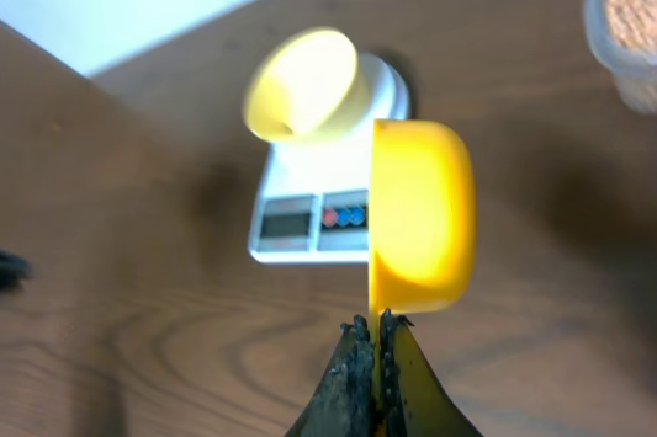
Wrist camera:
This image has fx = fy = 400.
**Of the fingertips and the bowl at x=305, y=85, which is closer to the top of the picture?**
the bowl at x=305, y=85

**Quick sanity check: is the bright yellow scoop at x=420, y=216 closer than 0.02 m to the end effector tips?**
no

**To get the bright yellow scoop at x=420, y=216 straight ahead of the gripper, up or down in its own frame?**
up

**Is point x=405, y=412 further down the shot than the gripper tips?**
yes

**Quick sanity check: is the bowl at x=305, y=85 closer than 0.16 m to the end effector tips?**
no

